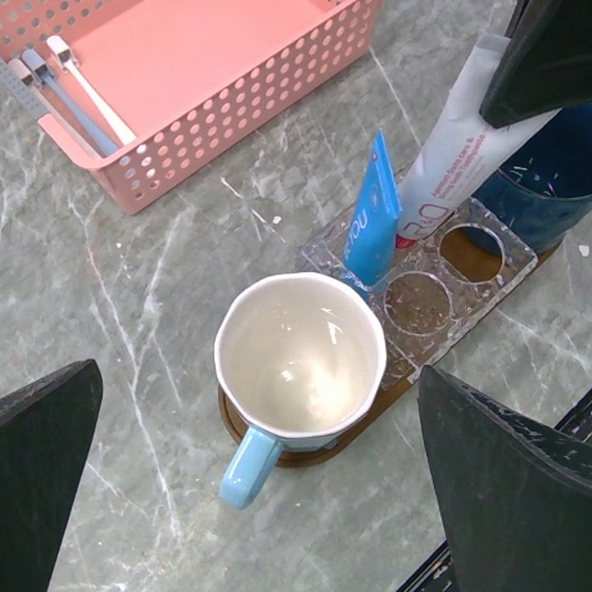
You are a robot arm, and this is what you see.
- How far should the end effector advance along its axis to be level with the toothpaste located at [370, 243], in metres? Round it. Leave out the unit.
= 0.13
- How far should the end effector advance along its axis to be level with the pink basket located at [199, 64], in metres? Round it. Leave out the unit.
= 0.41
- How far should the end effector advance along its axis to be level with the white mug located at [298, 346], in metres? Round it. Leave out the unit.
= 0.11
- How far should the end effector advance along its axis to be level with the dark blue mug located at [551, 198], in metres? Round it. Leave out the unit.
= 0.18
- Operator check: the dark blue mug located at [551, 198] left or right of TCP?
= right
- How far across, left or right, is the toothpaste located at [370, 243] from the jaws, in metres? Round it. Leave out the unit. Use signs: + is right.
= 0.05
